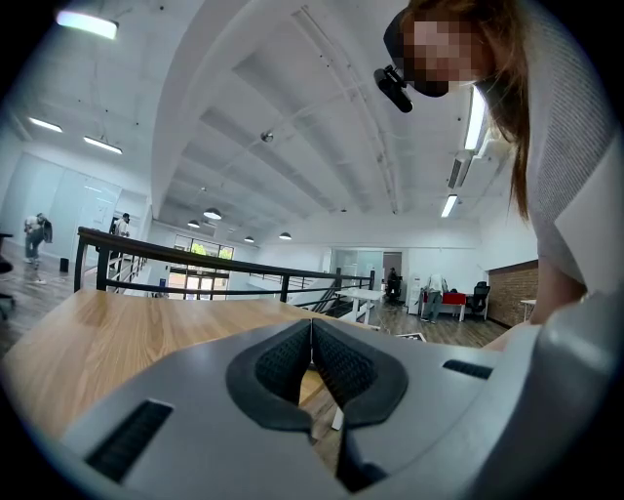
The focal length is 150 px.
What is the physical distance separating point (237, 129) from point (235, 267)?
3384mm

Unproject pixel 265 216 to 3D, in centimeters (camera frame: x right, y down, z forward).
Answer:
(-220.7, -152.0, 680.9)

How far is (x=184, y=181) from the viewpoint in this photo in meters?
4.065

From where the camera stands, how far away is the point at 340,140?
9.004 feet

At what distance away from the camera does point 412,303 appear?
14.425 ft

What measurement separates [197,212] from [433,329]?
31.982 feet

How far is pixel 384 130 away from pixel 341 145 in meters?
1.007

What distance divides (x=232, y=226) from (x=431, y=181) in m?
8.181

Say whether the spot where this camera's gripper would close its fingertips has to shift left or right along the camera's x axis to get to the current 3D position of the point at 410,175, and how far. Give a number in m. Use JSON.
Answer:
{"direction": "right", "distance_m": 2.583}

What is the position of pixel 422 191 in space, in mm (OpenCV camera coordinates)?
(3362, -1703, 3699)

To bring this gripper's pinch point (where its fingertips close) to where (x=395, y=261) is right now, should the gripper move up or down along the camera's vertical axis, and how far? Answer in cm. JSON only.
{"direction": "down", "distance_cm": 52.9}

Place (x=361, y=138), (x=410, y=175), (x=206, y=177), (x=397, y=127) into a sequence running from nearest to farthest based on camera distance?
1. (x=397, y=127)
2. (x=361, y=138)
3. (x=410, y=175)
4. (x=206, y=177)

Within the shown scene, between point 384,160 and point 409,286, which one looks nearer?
point 384,160

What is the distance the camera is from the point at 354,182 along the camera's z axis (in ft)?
13.760

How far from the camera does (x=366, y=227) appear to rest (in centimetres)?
577.2

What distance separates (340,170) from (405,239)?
11.593ft

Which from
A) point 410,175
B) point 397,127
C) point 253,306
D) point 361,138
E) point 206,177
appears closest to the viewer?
point 253,306

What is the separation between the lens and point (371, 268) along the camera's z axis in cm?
617.0

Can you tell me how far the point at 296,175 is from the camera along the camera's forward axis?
13.964 feet

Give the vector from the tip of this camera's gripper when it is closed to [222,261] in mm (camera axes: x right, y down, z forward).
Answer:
(-642, 41, 848)

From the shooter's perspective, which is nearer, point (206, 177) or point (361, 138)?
point (361, 138)

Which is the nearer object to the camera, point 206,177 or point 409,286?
point 206,177

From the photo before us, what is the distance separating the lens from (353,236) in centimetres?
596.5

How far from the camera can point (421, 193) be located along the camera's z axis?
12.521ft

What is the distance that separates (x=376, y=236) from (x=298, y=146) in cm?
425.5

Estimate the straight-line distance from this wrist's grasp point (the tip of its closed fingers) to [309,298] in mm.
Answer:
3522

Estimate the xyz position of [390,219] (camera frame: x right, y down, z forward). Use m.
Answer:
(3.108, -1.137, 5.367)
